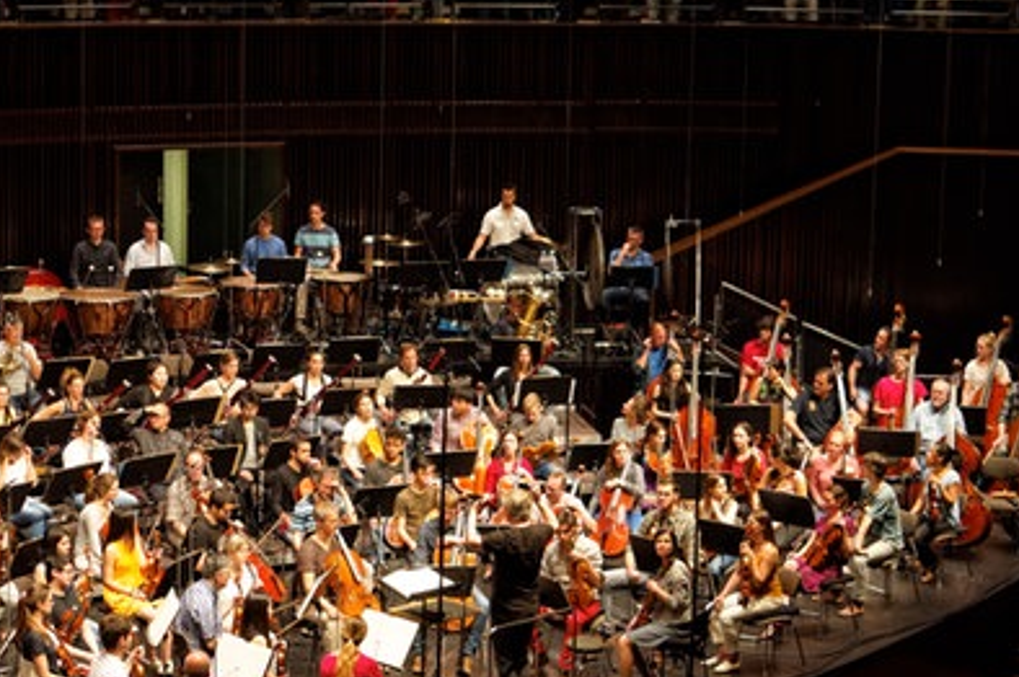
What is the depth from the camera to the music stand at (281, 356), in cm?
1690.6
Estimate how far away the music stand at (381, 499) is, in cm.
1493.0
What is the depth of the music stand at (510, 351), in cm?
1745.3
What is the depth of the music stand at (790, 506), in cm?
1500.0
